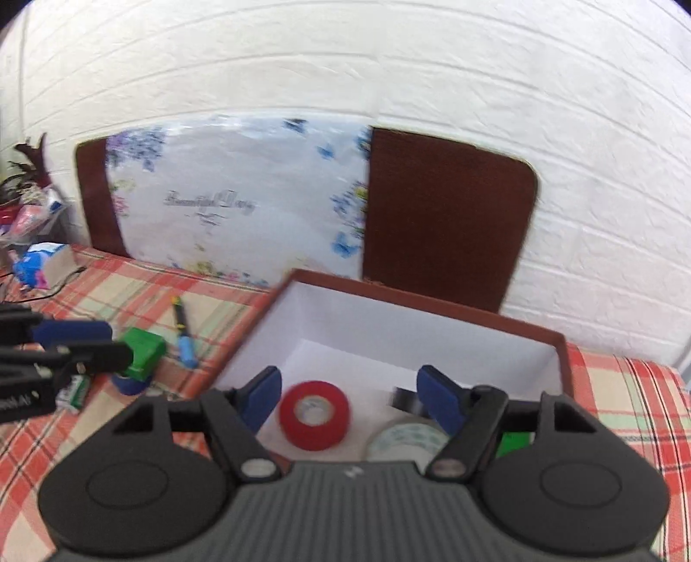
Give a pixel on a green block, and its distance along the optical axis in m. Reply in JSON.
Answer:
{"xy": [143, 352], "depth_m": 0.302}

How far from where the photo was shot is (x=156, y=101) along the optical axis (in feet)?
1.192

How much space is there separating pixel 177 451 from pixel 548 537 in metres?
0.072

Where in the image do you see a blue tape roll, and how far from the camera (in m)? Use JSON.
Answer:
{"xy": [128, 384], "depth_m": 0.290}

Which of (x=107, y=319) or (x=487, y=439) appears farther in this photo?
(x=107, y=319)

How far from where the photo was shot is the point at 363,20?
0.871 feet

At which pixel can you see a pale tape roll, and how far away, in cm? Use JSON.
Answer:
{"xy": [406, 440], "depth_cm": 24.4}

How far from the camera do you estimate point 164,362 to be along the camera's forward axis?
0.336 metres

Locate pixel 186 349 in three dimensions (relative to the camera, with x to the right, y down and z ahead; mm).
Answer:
(-196, 61, 339)

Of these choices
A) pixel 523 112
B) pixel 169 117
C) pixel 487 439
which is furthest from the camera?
pixel 169 117

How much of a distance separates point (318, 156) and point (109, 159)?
0.409m

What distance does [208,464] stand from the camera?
0.177ft

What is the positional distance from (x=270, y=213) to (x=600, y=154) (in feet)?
1.450

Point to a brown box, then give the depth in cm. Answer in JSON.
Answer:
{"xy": [432, 307], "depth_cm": 29.3}

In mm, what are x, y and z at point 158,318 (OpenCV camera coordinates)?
(-273, 29, 393)

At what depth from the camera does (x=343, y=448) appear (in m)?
0.276

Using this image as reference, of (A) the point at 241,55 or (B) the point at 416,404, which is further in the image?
(A) the point at 241,55

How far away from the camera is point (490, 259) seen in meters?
0.377

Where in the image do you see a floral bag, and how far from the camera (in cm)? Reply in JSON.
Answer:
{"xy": [237, 202], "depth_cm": 41.3}

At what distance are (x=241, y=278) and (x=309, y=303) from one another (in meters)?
0.201

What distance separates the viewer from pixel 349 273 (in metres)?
0.438

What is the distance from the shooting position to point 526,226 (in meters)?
0.344

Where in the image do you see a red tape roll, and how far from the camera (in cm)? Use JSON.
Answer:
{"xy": [315, 415], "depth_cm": 29.3}
